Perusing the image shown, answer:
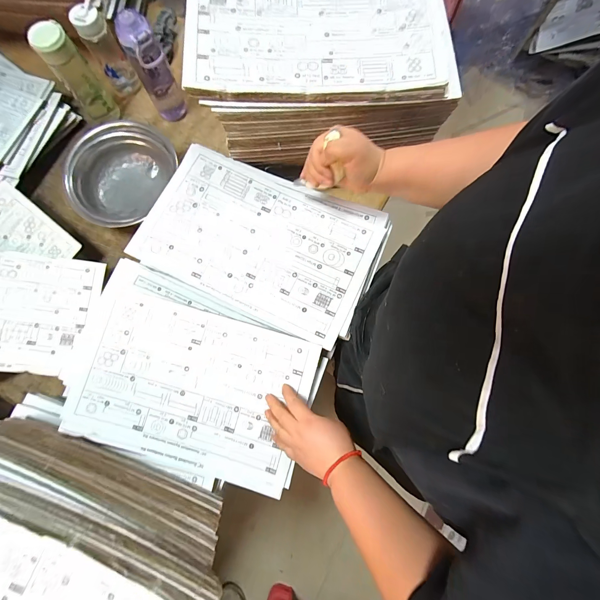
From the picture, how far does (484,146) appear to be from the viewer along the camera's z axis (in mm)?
349

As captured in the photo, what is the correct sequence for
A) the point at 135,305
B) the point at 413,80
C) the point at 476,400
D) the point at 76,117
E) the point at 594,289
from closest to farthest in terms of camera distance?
the point at 594,289, the point at 476,400, the point at 413,80, the point at 135,305, the point at 76,117

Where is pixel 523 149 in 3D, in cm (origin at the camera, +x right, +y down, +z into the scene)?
(17.5, -11.8, 22.8)

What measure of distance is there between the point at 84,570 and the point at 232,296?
0.373 metres

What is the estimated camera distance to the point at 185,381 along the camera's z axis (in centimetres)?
50.6

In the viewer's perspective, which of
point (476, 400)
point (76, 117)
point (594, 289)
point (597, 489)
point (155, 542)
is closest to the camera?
point (597, 489)

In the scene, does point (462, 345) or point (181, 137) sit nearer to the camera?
point (462, 345)

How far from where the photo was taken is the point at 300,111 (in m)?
0.469

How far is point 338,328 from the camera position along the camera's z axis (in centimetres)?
48.6

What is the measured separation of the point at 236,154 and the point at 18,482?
587 millimetres

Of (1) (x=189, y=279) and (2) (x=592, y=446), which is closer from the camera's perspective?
(2) (x=592, y=446)

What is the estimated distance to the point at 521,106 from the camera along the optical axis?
5.353 feet

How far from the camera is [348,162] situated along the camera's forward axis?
367mm

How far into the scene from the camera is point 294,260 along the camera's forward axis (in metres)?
0.517

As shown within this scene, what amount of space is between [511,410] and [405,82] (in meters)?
0.482

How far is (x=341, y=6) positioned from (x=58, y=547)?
83.8 centimetres

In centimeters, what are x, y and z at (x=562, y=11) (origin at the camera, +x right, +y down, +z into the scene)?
(127.0, -139.8, 140.2)

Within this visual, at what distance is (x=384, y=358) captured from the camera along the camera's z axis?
0.261m

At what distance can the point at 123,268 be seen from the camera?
552 mm

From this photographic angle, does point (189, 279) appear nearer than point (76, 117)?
Yes

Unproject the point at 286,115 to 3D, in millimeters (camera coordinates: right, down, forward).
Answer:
(-22, -302, 473)

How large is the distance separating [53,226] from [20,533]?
0.557m

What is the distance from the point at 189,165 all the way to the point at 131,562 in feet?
1.950
